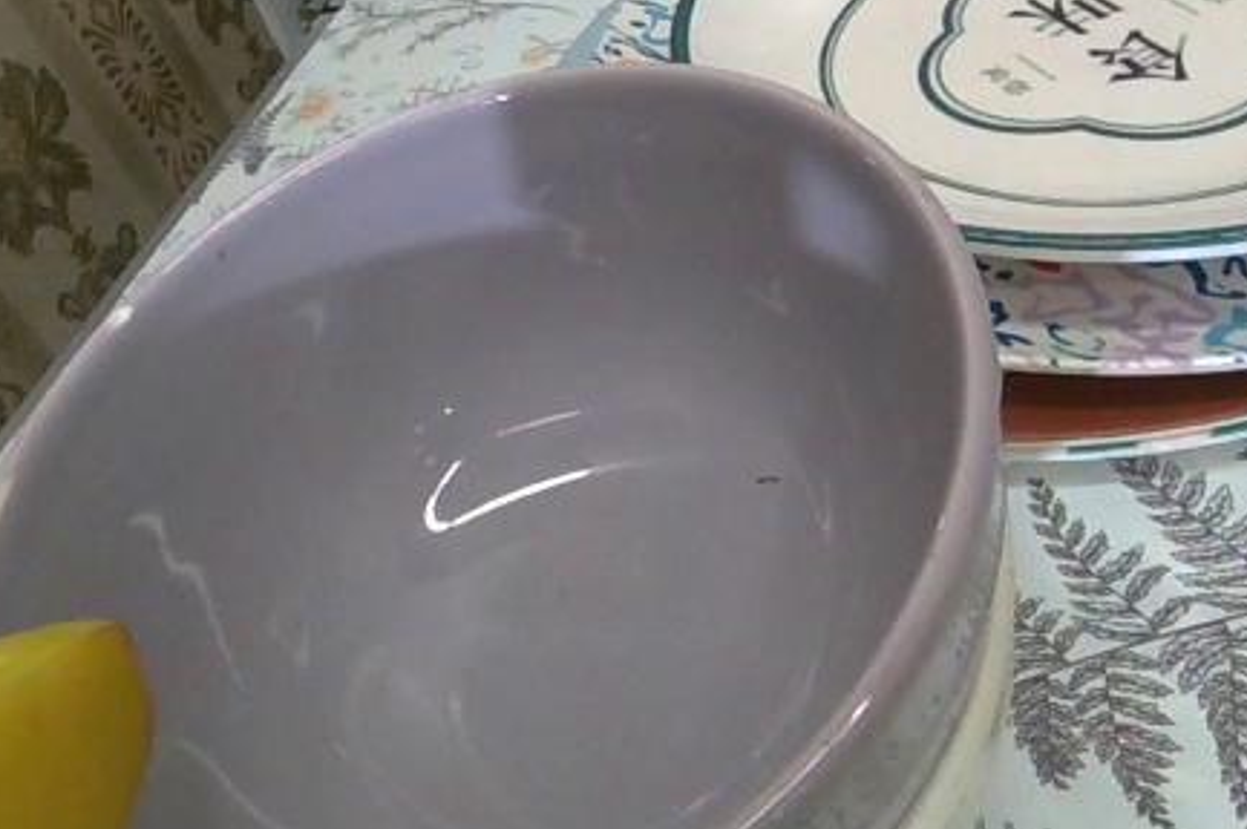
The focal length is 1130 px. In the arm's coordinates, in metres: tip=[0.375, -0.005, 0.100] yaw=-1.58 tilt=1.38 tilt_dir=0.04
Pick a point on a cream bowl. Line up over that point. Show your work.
Cream bowl: at (914, 827)
Going straight down, the gripper lands: below the picture
Offset right in the picture ~ 0.015 m
Offset up in the picture ~ -0.006 m (measured parallel to the ground, though from here the point appears above the landing spot)
Picture right, in the arm's axes = (cos(yaw), sin(yaw)) = (cos(-1.58), sin(-1.58)) = (-0.009, -1.000)
Picture up, in the arm's axes = (-sin(yaw), cos(yaw)) = (1.000, -0.009)
Move = offset right * picture right + offset up * picture up = 0.015 * (-0.009, -1.000) + (-0.006) * (1.000, -0.009) = (-0.006, -0.015) m
Goal = tip + move = (0.375, -0.005) + (-0.006, -0.015) = (0.369, -0.020) m
Length of the move = sqrt((-0.006)**2 + (-0.015)**2) = 0.016 m
Lined up to begin with (within 0.02 m)? 0.016 < 0.02, so yes
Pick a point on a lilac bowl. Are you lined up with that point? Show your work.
Lilac bowl: at (496, 513)
Going straight down, the gripper lands: below the picture
Offset right in the picture ~ -0.037 m
Offset up in the picture ~ 0.053 m
Picture right, in the arm's axes = (cos(yaw), sin(yaw)) = (cos(-1.58), sin(-1.58)) = (-0.009, -1.000)
Picture up, in the arm's axes = (-sin(yaw), cos(yaw)) = (1.000, -0.009)
Move = offset right * picture right + offset up * picture up = -0.037 * (-0.009, -1.000) + 0.053 * (1.000, -0.009) = (0.053, 0.037) m
Goal = tip + move = (0.375, -0.005) + (0.053, 0.037) = (0.428, 0.032) m
Length of the move = sqrt(0.053**2 + 0.037**2) = 0.065 m
Lined up (within 0.02 m)? 0.065 >= 0.02, so no
